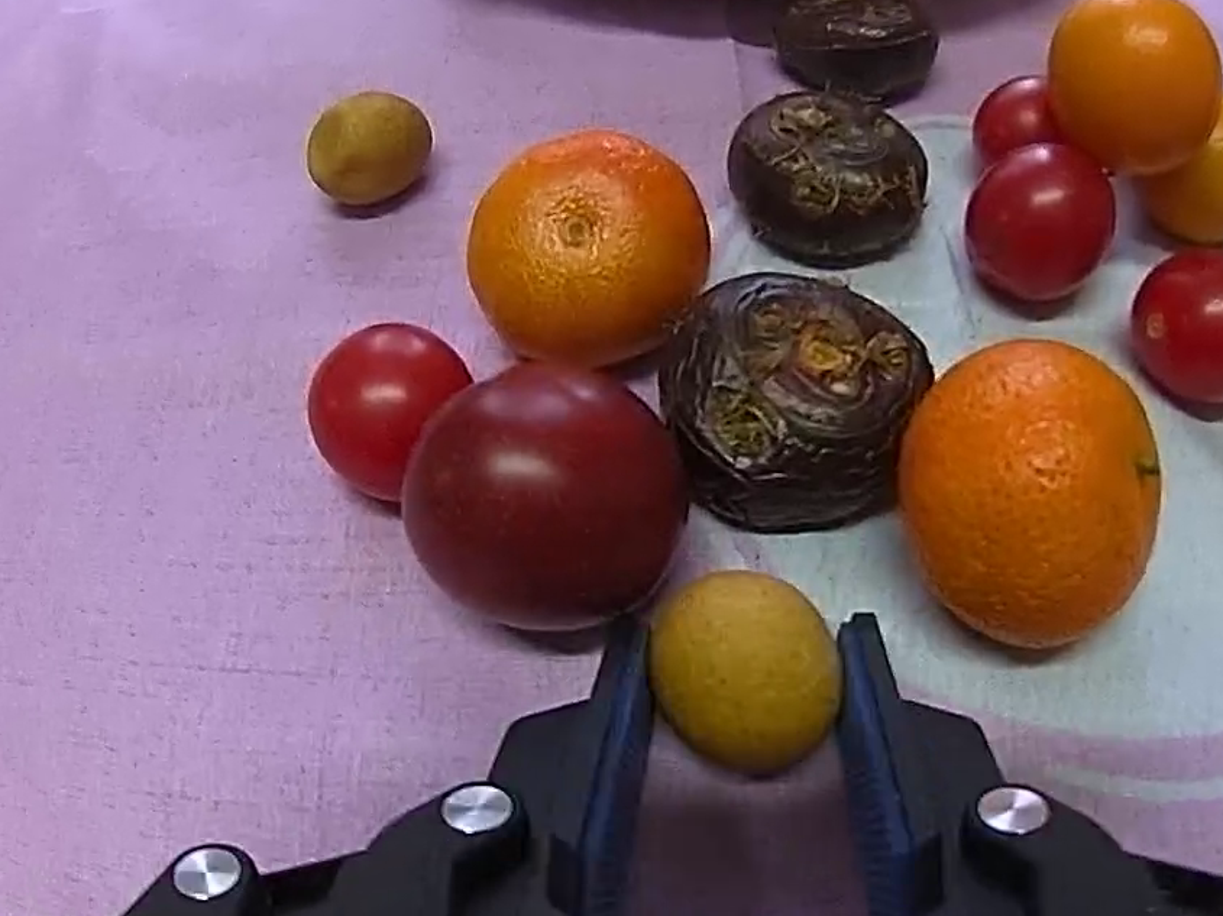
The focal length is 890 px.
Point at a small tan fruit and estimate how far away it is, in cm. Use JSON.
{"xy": [744, 688], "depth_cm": 11.1}
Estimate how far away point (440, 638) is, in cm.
13.0
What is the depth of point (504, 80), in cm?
21.7
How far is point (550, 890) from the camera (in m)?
0.07
